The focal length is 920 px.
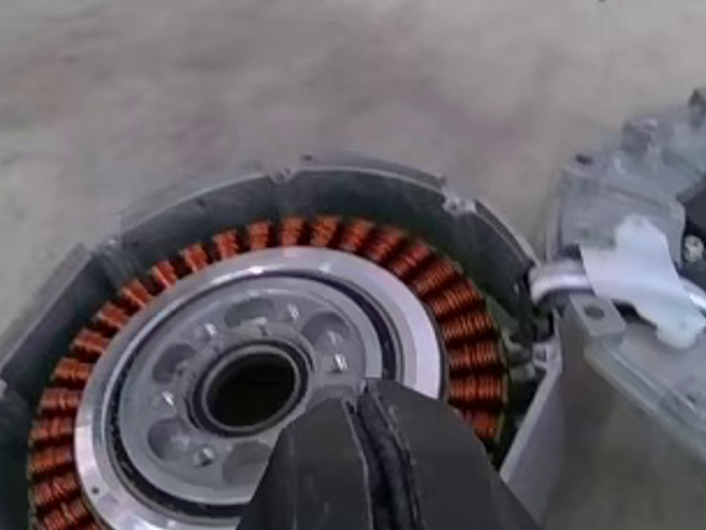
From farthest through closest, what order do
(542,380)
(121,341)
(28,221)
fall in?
(28,221) → (121,341) → (542,380)

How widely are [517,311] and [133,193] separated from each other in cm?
11.3

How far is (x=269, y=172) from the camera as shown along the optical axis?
179 millimetres

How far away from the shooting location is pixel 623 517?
0.464 ft

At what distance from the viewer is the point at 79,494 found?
0.14 meters

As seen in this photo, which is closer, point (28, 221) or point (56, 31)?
point (28, 221)

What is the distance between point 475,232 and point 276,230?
39mm

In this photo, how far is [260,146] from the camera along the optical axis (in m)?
0.22

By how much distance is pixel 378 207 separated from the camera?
6.89 inches

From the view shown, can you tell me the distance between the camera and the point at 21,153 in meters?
0.25

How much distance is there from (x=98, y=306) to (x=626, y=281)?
0.323ft

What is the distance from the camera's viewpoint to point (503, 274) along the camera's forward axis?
15.8cm

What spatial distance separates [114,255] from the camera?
0.17m

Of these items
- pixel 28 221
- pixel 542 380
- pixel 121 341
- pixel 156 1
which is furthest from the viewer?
pixel 156 1

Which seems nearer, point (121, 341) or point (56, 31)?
point (121, 341)

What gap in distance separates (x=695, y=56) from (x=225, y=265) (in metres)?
0.11

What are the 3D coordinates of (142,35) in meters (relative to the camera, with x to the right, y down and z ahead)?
(-0.063, -0.068, 0.273)

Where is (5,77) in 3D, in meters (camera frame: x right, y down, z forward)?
(-0.107, -0.058, 0.278)

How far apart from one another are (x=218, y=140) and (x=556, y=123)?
8.2 cm

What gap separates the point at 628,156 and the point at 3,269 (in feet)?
0.48

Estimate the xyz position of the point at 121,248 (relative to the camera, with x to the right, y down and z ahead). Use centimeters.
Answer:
(-4.4, -0.3, 17.3)

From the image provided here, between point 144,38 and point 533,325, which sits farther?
point 144,38

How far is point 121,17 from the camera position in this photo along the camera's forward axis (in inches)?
11.19
